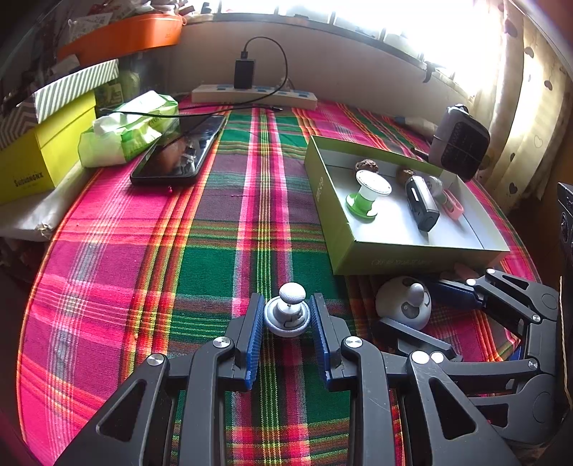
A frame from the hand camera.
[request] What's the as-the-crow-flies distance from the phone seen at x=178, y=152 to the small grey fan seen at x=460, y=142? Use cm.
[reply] 43.2 cm or so.
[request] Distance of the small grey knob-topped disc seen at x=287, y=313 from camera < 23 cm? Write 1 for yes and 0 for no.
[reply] 1
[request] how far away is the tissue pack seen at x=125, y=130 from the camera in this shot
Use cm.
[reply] Maybe 17.0 cm.
